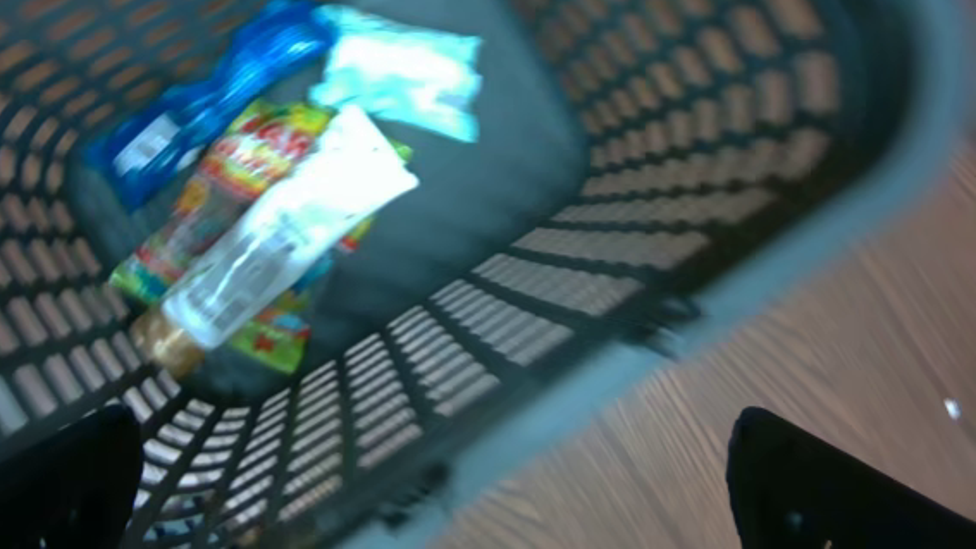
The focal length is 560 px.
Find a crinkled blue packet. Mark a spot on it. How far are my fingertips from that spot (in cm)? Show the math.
Where the fingertips would meet: pixel (422, 439), depth ≈ 9.5 cm
Crinkled blue packet: pixel (152, 147), depth ≈ 38.1 cm
Ahead = object depth - fingertip depth = 38.1 - 9.5 = 28.6 cm
Right of the fingertips ≈ -18.8 cm
Down from the fingertips ≈ -9.8 cm
Total distance = √(ahead² + right² + down²) = √(28.6² + (-18.8)² + (-9.8)²) = 35.6 cm
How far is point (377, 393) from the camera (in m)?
0.287
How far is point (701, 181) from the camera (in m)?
0.301
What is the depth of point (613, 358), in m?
0.191
